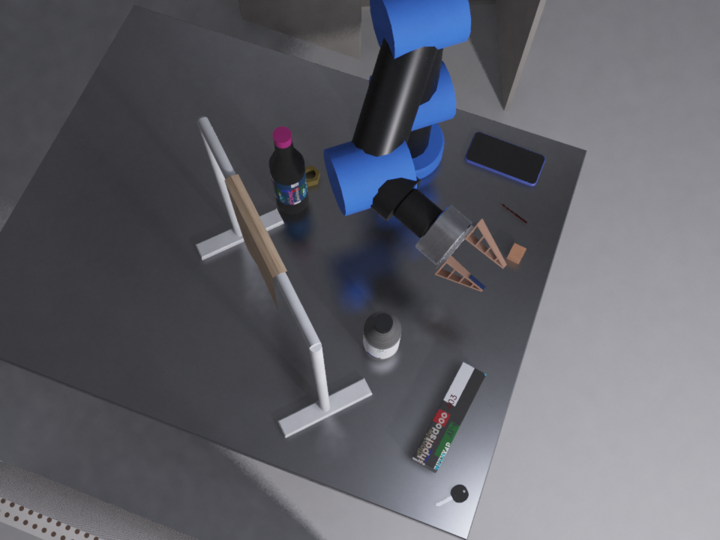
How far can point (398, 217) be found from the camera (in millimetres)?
1214

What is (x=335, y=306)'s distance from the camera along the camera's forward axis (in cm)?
138.5

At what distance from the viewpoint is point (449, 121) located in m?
1.52

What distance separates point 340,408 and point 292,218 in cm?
36.2

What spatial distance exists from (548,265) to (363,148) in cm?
44.1

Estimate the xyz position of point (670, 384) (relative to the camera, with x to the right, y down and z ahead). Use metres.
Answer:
(0.781, 0.288, 1.991)

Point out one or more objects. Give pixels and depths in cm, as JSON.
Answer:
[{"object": "box", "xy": [448, 418], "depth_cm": 128.1}, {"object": "nut", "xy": [314, 172], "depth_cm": 146.6}]

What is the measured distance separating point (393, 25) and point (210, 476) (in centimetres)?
122.9

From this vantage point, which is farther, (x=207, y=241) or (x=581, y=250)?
(x=581, y=250)

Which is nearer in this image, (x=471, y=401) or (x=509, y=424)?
(x=471, y=401)

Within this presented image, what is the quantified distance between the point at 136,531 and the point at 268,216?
57.9 cm

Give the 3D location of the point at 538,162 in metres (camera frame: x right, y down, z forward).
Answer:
(0.335, -0.202, 1.482)

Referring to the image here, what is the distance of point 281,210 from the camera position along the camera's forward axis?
1.45 metres

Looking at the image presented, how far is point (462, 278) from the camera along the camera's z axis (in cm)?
123.2

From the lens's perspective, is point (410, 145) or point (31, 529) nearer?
point (31, 529)

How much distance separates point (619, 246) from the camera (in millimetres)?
2126

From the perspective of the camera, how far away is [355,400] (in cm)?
131.4

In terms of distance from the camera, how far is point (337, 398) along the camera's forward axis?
4.312 feet
